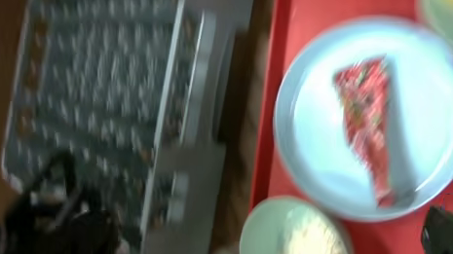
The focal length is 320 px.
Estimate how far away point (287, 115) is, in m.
0.352
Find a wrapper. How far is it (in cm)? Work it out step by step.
Position in the image: (366, 120)
Opposite edges: (358, 63), (381, 205)
Apparent size = sqrt((381 - 358)^2 + (205 - 63)^2) = 144 px
True size: about 13.8 cm
Depth = focal length * true size / apparent size = 320 * 13.8 / 144 = 30.7 cm
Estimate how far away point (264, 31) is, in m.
0.397
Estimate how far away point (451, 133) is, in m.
0.261
